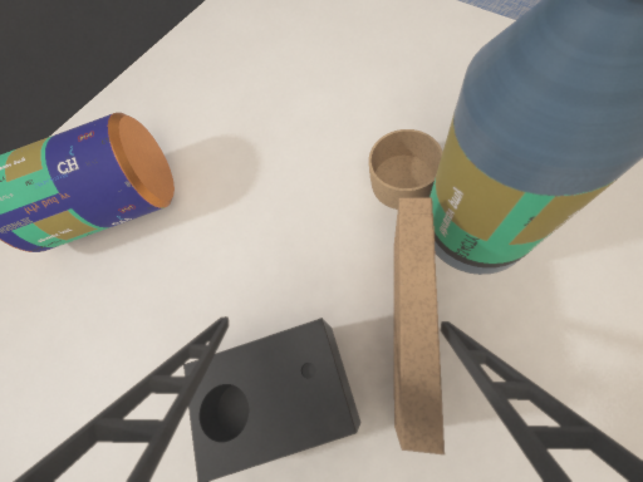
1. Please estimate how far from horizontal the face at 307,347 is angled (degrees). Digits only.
0
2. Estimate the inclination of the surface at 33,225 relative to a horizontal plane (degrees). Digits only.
67
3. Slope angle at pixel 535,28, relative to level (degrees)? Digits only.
58
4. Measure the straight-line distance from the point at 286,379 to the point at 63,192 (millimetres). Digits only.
190
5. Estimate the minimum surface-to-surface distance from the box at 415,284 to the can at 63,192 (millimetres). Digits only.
171
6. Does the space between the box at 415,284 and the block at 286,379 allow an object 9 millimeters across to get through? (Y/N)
Y
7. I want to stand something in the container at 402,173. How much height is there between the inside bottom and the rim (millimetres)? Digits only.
27
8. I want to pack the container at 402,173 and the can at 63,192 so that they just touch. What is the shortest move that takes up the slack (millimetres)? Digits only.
154
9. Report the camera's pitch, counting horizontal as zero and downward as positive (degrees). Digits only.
66
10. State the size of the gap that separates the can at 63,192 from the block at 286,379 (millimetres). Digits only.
119
